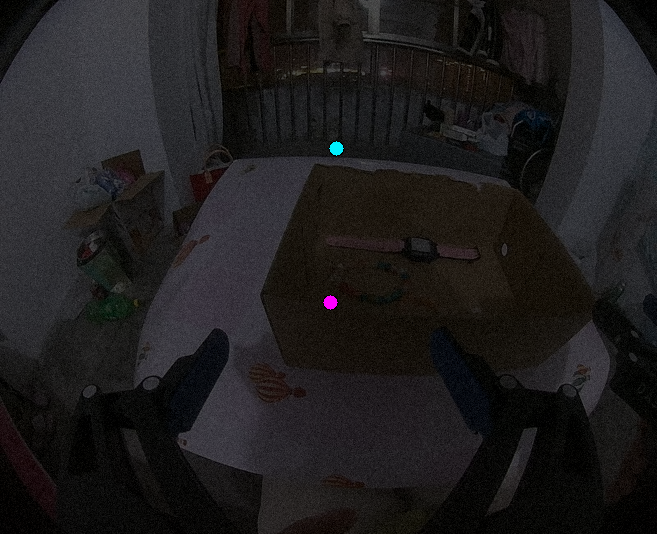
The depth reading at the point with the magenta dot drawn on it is 29.6 centimetres.
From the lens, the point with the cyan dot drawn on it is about 206.7 centimetres away.
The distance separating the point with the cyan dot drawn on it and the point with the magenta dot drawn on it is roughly 206.3 centimetres.
